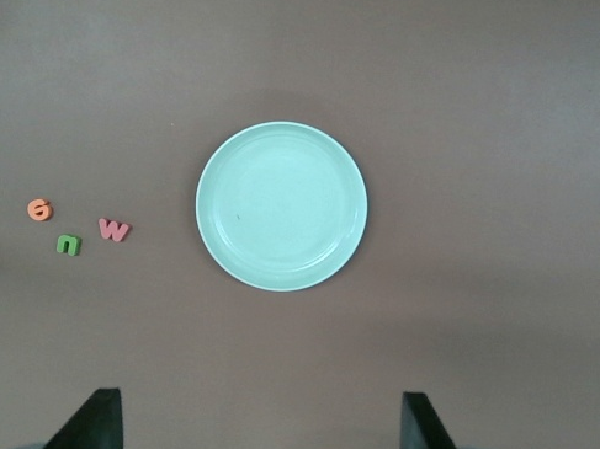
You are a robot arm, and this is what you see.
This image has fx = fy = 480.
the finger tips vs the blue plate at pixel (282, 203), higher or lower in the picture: lower
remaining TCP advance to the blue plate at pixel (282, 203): 16.5 in
